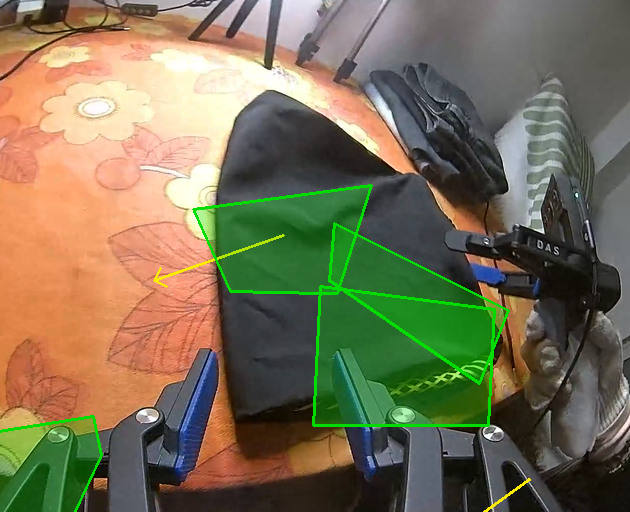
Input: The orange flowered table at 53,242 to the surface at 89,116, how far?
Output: 12.3 cm
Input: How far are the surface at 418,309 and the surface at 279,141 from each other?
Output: 16.4 cm
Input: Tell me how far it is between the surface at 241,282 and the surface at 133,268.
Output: 5.8 cm
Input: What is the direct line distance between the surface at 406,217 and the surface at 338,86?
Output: 34.7 cm
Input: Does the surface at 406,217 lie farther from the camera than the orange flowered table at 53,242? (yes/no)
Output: Yes
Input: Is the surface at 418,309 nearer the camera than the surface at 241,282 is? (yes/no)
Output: No
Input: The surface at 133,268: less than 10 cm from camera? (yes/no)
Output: No
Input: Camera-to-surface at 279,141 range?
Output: 22.7 cm
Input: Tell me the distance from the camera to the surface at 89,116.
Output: 17.9 cm
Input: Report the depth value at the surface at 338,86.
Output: 49.8 cm
